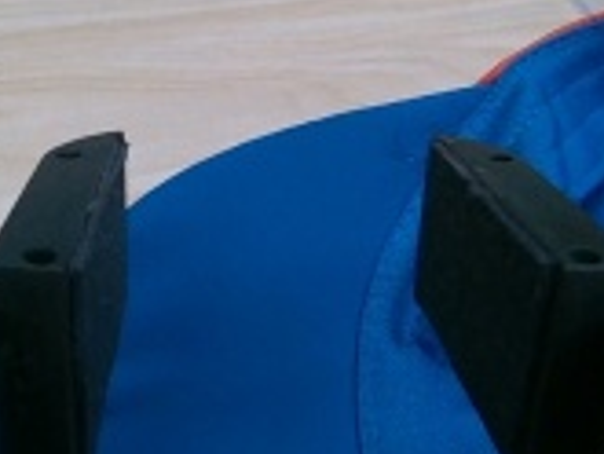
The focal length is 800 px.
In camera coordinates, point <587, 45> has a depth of 187 mm.
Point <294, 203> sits 159 mm from the camera.
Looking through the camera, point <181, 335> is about 152 mm away.
